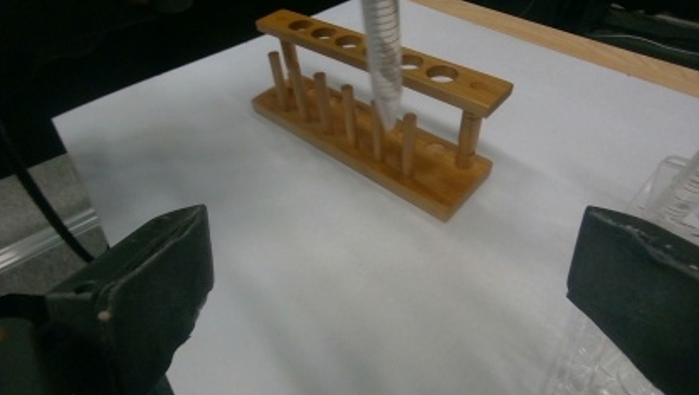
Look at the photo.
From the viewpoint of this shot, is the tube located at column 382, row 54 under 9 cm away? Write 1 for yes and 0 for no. 0
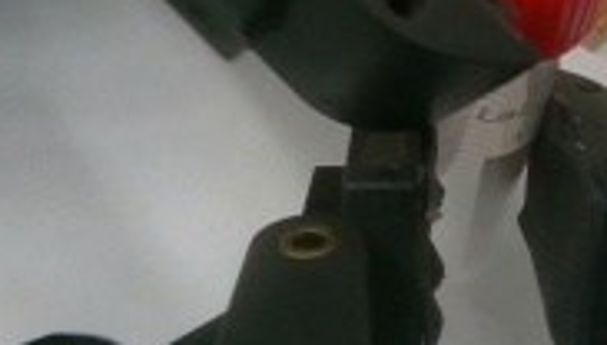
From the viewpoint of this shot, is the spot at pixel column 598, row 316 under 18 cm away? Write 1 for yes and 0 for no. 1
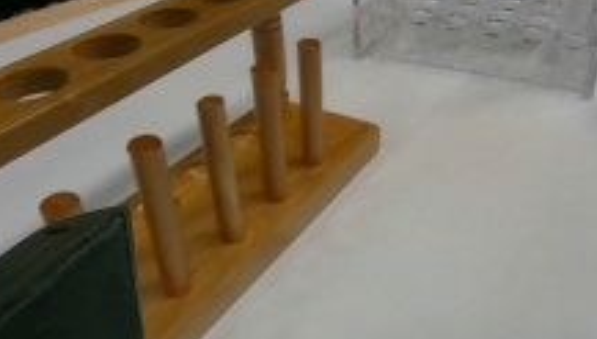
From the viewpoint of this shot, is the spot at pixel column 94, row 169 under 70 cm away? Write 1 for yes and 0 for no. 1
